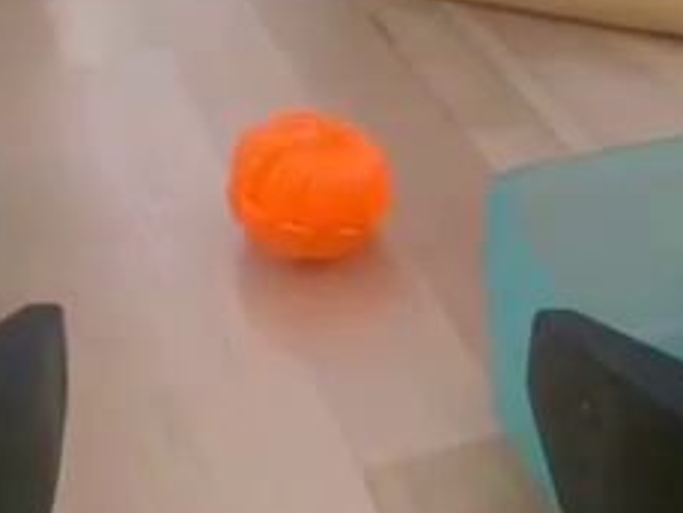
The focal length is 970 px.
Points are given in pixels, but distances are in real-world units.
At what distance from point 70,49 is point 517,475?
0.904 feet

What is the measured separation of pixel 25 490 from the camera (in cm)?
8.4

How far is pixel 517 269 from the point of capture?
0.814 ft

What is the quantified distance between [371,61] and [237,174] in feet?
0.446

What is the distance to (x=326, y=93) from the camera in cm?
40.0

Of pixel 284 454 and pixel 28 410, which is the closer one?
pixel 28 410

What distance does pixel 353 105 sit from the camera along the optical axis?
1.295 ft

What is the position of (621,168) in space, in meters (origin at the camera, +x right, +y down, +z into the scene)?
(0.072, -0.023, 0.261)

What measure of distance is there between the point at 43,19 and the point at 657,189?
11.84 inches

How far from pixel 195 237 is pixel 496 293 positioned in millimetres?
118

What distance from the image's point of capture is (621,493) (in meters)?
0.093

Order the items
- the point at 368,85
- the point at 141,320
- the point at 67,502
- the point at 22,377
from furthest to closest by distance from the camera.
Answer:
1. the point at 368,85
2. the point at 141,320
3. the point at 67,502
4. the point at 22,377

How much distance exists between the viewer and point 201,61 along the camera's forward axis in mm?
418

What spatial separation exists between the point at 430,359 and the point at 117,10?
9.91 inches

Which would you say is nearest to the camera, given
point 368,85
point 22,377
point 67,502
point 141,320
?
point 22,377

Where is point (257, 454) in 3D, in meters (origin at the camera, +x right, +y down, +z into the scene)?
(-0.024, 0.054, 0.266)

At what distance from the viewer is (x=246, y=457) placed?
26.4 centimetres

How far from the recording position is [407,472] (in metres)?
0.264

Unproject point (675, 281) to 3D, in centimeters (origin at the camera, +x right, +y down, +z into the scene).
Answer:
(9.5, 0.7, 29.3)

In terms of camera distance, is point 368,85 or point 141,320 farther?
point 368,85

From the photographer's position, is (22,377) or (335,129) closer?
(22,377)

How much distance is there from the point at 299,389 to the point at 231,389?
0.020 metres

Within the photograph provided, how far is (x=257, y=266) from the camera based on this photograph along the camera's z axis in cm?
32.2
